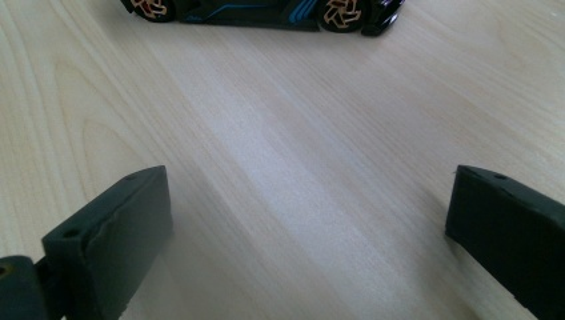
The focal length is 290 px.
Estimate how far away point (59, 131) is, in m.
0.117
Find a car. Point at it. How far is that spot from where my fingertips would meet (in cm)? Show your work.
Where the fingertips would meet: at (305, 176), depth ≈ 11.2 cm
Car: at (341, 16), depth ≈ 13.1 cm
Forward = object depth − fingertip depth = 13.1 − 11.2 = 1.9 cm
Right of the fingertips ≈ 1.8 cm
Down from the fingertips ≈ -7.2 cm
Total distance = √(forward² + right² + down²) = √(1.9² + 1.8² + (-7.2)²) = 7.7 cm
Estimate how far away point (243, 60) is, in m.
0.133
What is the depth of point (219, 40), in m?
0.139
